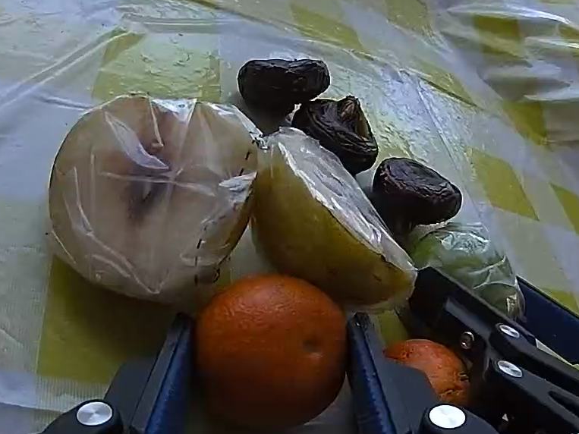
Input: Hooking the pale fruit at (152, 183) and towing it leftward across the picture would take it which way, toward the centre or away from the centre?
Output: away from the centre
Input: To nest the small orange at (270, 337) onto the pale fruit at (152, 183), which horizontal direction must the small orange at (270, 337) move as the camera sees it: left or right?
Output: left
